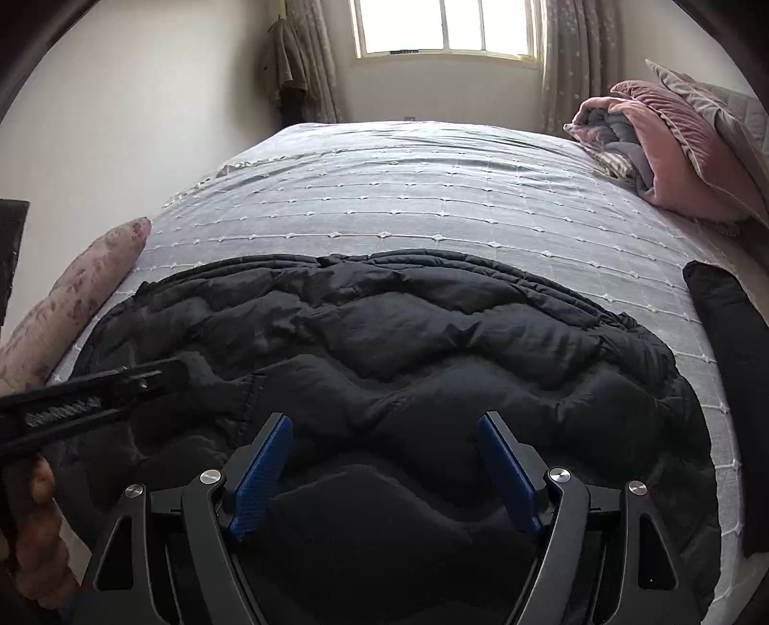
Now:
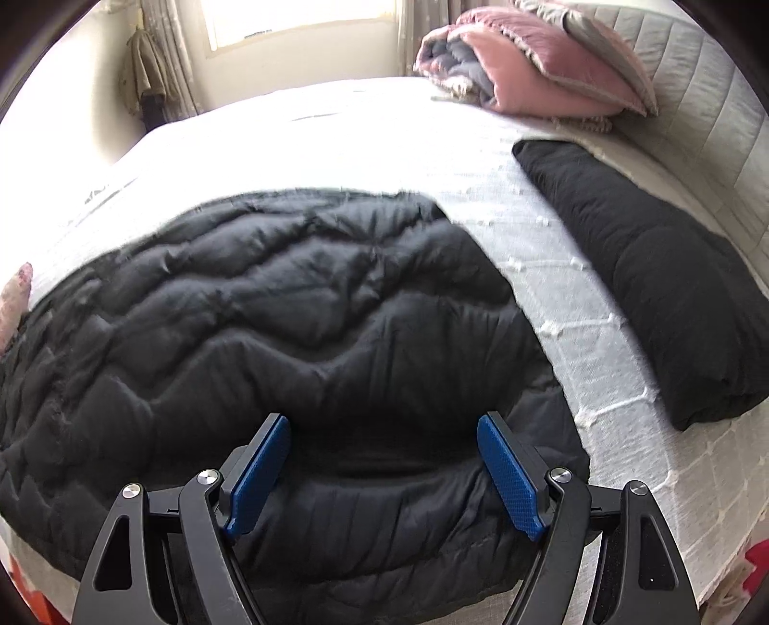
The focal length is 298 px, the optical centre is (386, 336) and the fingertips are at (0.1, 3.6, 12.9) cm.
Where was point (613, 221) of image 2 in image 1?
[756, 376]
